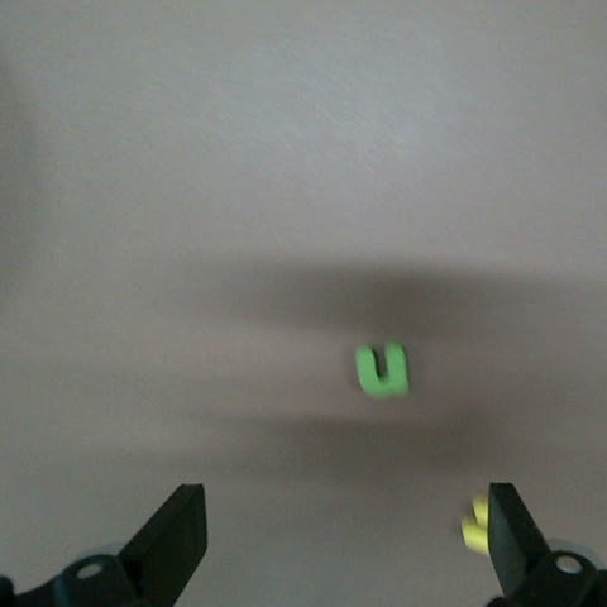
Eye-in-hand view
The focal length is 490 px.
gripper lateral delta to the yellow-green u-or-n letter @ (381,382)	1 cm right
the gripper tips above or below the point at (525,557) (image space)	above
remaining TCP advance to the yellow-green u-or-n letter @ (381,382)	8 cm
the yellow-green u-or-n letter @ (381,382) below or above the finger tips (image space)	above
